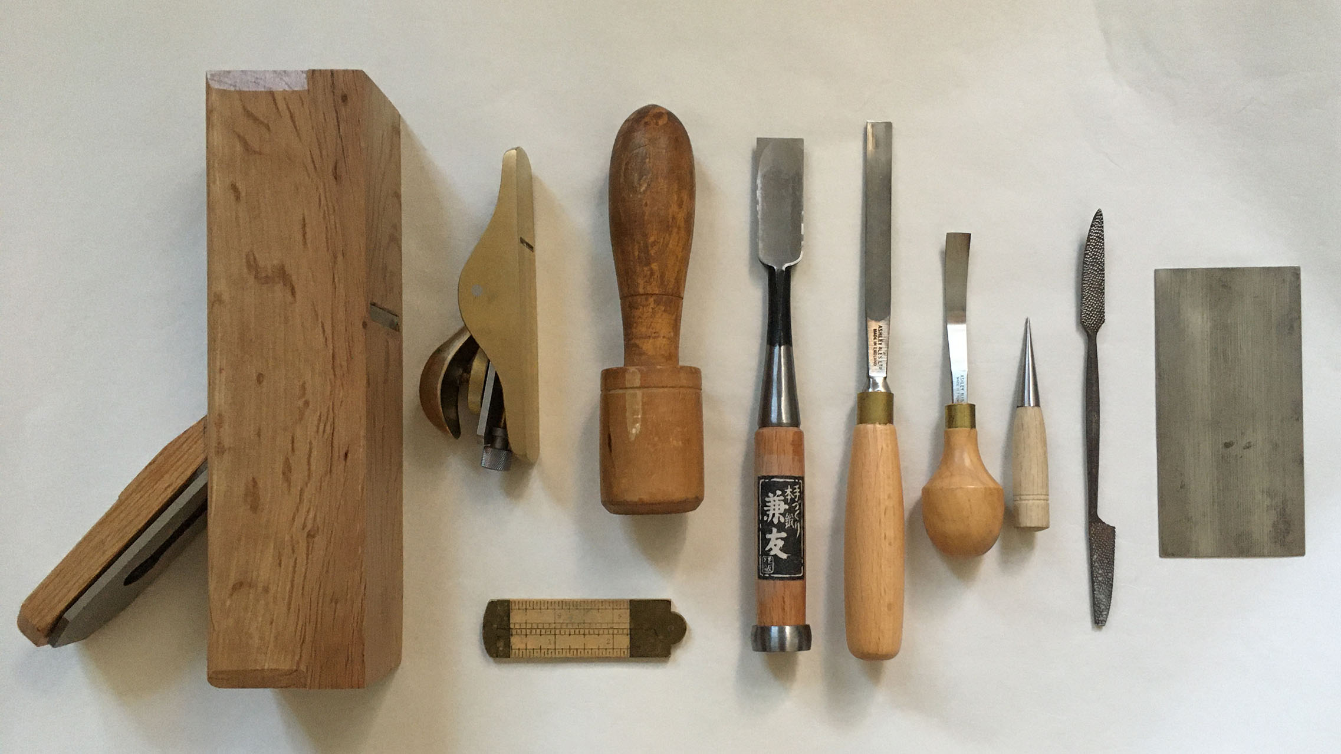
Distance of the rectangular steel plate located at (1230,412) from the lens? 53.4 centimetres
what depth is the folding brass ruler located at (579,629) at 52.6 centimetres
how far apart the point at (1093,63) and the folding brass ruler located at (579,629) 34.2 centimetres
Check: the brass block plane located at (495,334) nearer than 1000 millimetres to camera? Yes
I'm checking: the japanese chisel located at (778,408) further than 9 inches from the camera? Yes
